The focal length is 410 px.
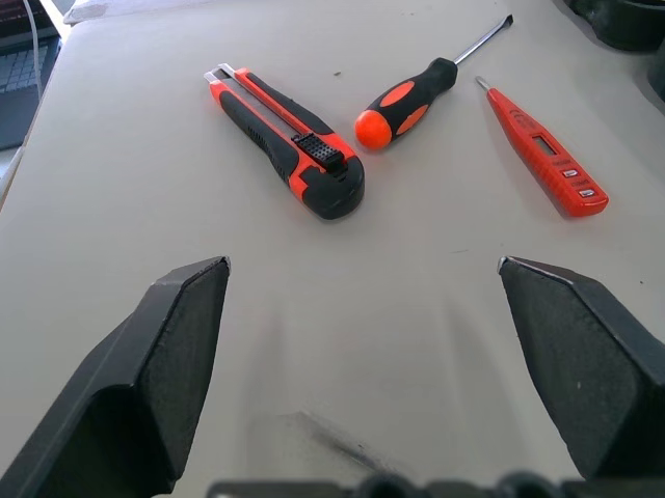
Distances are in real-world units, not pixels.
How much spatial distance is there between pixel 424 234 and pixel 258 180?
0.302 feet

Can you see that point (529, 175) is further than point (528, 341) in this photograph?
Yes

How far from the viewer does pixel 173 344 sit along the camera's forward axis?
0.067 meters

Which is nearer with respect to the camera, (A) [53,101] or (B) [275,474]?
(B) [275,474]

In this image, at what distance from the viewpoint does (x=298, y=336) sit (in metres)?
0.166

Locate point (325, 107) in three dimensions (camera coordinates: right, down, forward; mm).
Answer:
(-4, -85, 246)

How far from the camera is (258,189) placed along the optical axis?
8.42 inches

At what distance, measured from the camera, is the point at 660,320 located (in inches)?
6.15

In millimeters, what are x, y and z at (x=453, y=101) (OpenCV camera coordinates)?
(71, -86, 238)

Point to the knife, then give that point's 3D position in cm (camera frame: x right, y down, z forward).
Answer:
(286,141), at (-2.3, -5.5, 21.0)

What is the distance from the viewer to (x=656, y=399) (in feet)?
0.186

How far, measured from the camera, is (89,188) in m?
0.226

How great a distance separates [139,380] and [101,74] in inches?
12.38

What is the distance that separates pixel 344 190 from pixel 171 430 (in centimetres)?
14.1

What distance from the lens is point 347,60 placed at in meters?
0.270

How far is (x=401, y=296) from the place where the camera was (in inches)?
6.80

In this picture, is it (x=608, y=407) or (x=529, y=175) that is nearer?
(x=608, y=407)

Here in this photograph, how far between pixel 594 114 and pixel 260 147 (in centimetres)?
18.4
